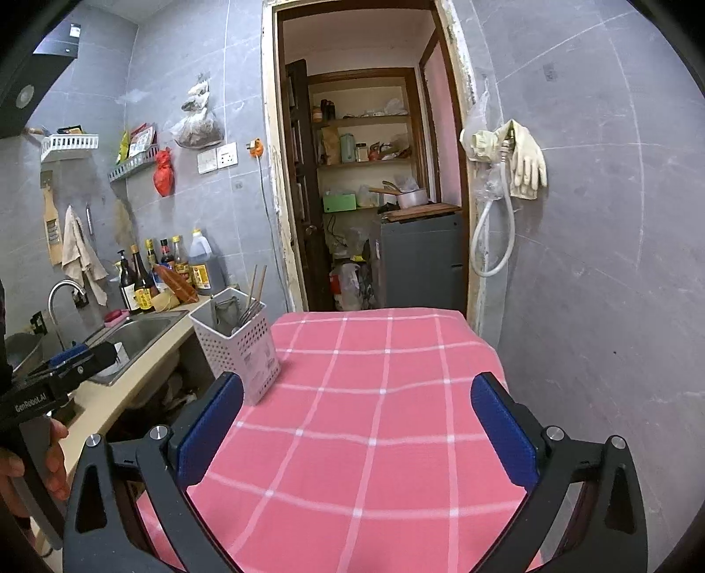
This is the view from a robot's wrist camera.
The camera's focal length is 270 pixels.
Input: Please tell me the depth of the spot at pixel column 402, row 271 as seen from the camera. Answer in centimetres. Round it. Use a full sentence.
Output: The spot at pixel column 402, row 271 sits 137 cm from the camera.
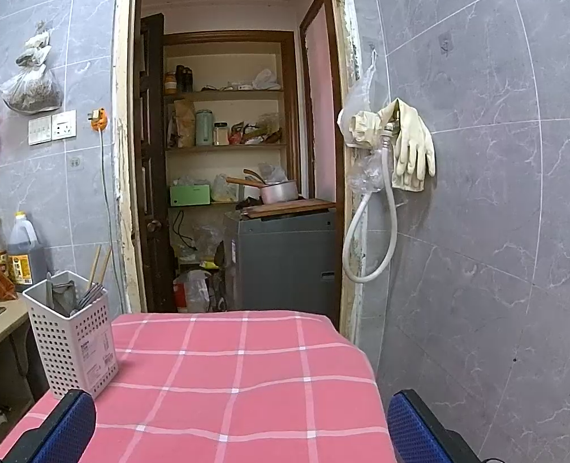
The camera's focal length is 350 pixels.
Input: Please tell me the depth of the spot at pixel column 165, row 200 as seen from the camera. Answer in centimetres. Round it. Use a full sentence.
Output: The spot at pixel column 165, row 200 sits 185 cm from the camera.
